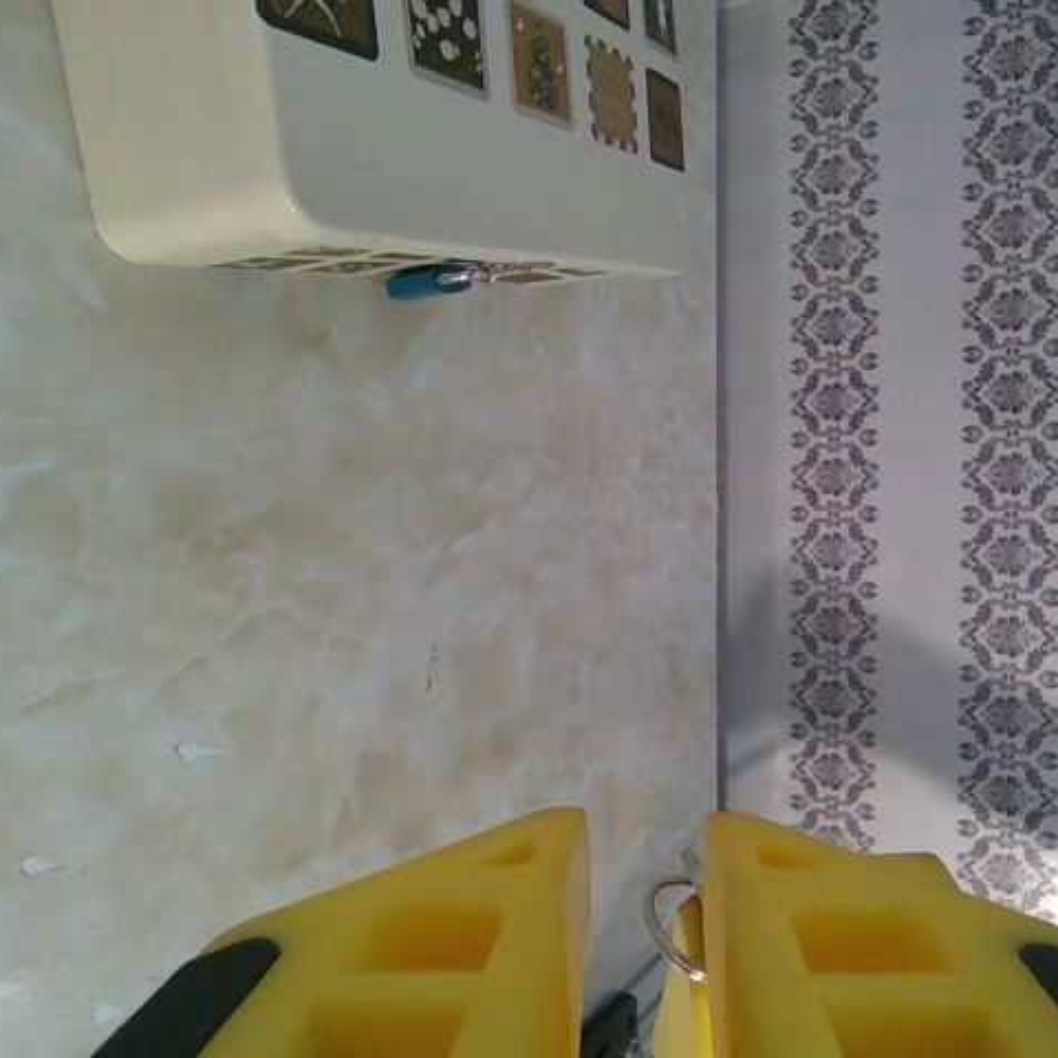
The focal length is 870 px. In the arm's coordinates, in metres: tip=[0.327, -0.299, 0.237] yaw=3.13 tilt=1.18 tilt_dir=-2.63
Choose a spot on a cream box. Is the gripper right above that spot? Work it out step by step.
Cream box: at (283, 155)
Going straight down, the gripper lands: left of the picture
Gap right in the picture ≈ 0.065 m
Gap up in the picture ≈ 0.131 m
Picture right, in the arm's axes = (cos(yaw), sin(yaw)) = (cos(3.13), sin(3.13)) = (-1.000, 0.012)
Picture up, in the arm's axes = (-sin(yaw), cos(yaw)) = (-0.012, -1.000)
Move = gap right × picture right + gap up × picture up = 0.065 × (-1.000, 0.012) + 0.131 × (-0.012, -1.000) = (-0.067, -0.130) m
Goal = tip + move = (0.327, -0.299) + (-0.067, -0.130) = (0.260, -0.429) m
Distance to move = √((-0.067)² + (-0.130)²) = 0.146 m
Lined up (within 0.02 m)? 0.146 ≥ 0.02, so no
